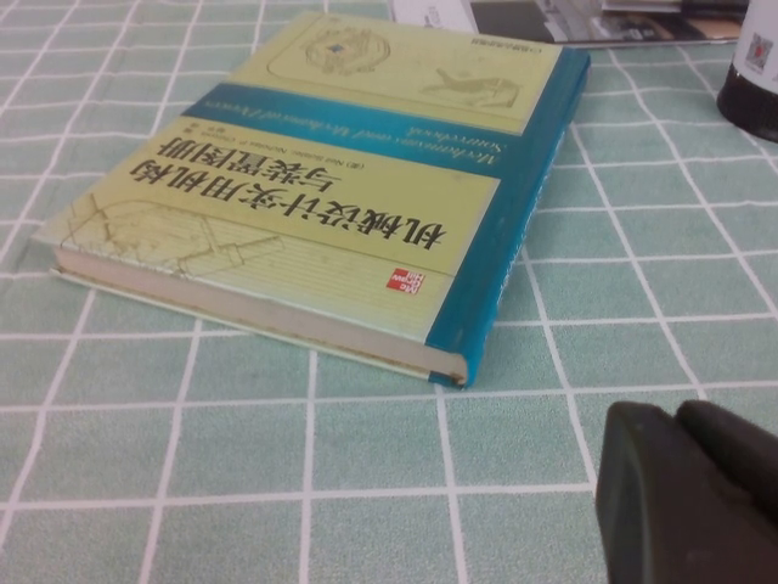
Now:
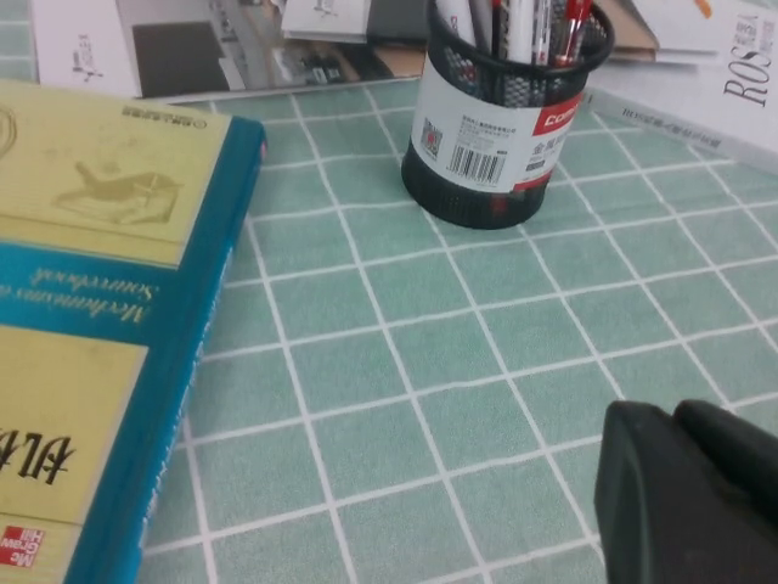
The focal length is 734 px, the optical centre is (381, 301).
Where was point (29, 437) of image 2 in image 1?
[410, 220]
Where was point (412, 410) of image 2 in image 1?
[739, 265]
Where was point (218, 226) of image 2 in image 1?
[553, 113]
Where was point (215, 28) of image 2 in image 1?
[540, 5]
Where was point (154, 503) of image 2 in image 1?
[506, 283]
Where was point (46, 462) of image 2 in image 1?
[424, 236]
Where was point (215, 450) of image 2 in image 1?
[550, 269]
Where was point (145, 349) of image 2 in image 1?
[498, 180]
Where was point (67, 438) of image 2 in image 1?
[439, 225]
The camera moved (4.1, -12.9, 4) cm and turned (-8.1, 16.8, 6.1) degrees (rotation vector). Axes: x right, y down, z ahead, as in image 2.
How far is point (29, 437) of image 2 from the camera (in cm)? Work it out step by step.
Match in image 1: (410, 220)
Lens distortion: small
With the camera's turn undone = (410, 220) rotated by (8.1, -16.8, -6.1) degrees = (173, 116)
Parallax in y = 116 − 437 = -321 px
Pixels from centre = 116 − 301 = -185 px
Depth = (focal length × move down − pixels from centre × move ahead) / parallax = (734 × (-12.9) − (-185) × 4) / (-321) = (-9468.6 − (-740)) / (-321) = -8728.6 / (-321) = 27.2 cm
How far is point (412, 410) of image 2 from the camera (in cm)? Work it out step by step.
Match in image 1: (739, 265)
Lens distortion: small
With the camera's turn undone = (739, 265) rotated by (8.1, -16.8, -6.1) degrees = (494, 143)
Parallax in y = 143 − 410 = -267 px
Pixels from centre = 143 − 301 = -158 px
Depth = (focal length × move down − pixels from centre × move ahead) / parallax = (734 × (-12.9) − (-158) × 4) / (-267) = (-9468.6 − (-632)) / (-267) = -8836.6 / (-267) = 33.1 cm
